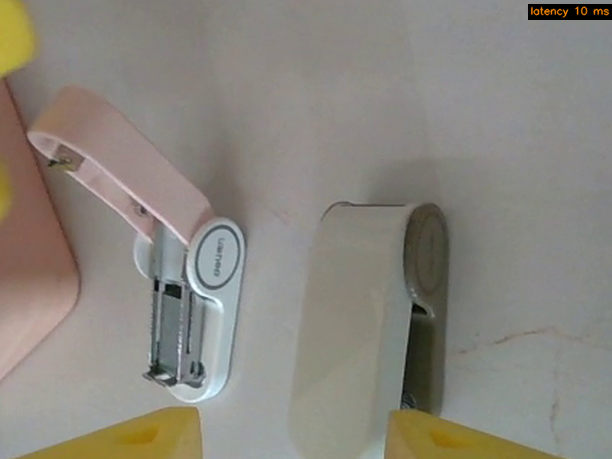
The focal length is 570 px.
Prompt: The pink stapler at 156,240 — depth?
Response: 0.183m

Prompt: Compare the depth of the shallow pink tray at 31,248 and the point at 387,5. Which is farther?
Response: The shallow pink tray at 31,248

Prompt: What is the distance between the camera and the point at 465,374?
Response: 0.151m

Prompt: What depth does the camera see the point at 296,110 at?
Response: 0.181m

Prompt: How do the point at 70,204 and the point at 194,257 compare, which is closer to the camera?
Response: The point at 194,257

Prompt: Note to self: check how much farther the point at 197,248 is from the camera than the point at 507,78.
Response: 0.024m

